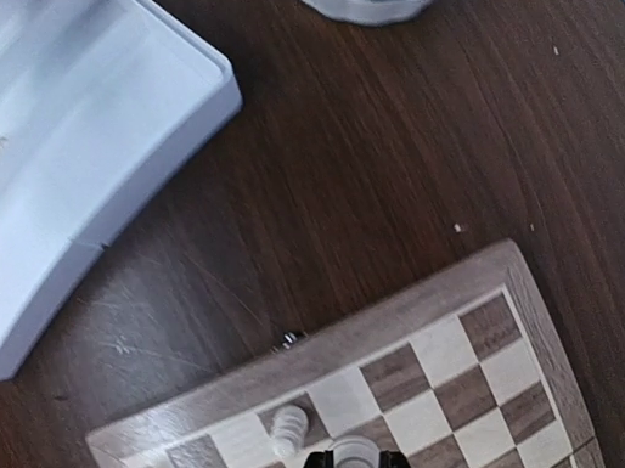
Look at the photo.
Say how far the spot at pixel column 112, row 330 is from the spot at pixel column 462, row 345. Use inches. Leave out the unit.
8.5
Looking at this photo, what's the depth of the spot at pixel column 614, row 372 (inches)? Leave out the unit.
8.9
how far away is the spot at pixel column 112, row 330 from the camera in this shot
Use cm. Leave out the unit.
24.2
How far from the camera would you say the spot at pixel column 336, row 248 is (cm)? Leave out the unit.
24.7
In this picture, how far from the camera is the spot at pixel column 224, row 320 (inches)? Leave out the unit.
9.5
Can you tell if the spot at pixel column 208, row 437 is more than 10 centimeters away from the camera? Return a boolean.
True
